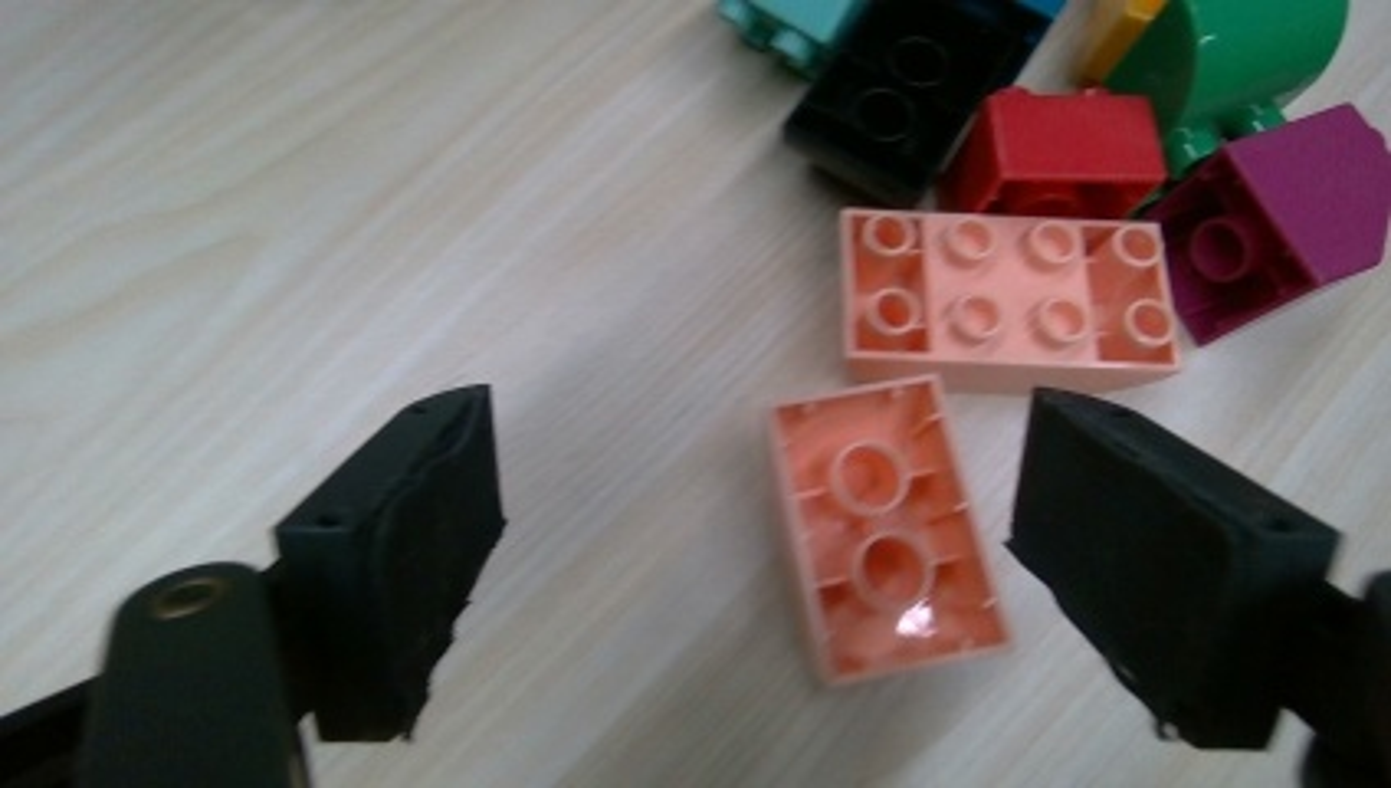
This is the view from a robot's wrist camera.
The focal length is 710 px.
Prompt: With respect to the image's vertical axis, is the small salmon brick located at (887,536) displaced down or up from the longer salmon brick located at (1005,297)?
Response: Down

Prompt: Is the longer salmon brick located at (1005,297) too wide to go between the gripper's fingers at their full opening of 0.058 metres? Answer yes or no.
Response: No

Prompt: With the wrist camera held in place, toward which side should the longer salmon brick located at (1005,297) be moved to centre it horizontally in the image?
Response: Left

